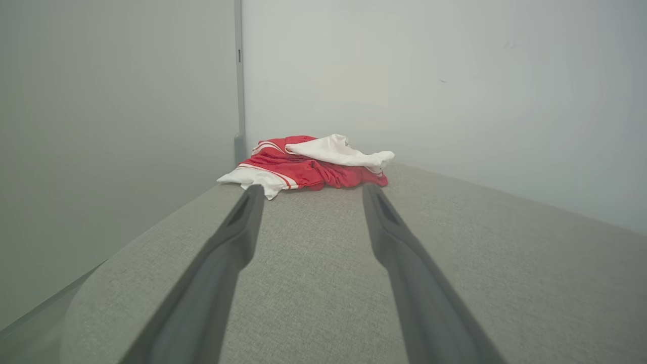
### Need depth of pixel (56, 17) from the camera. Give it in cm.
About 38.4 cm

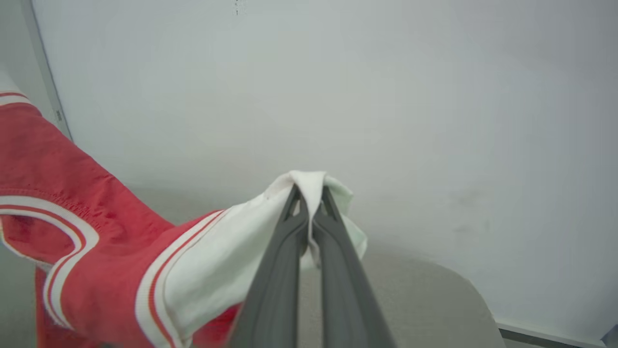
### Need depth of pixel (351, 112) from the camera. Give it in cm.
About 58.8 cm

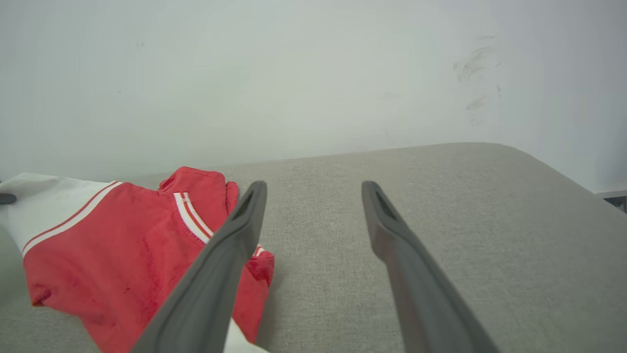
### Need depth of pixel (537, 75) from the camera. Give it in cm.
About 51.3 cm

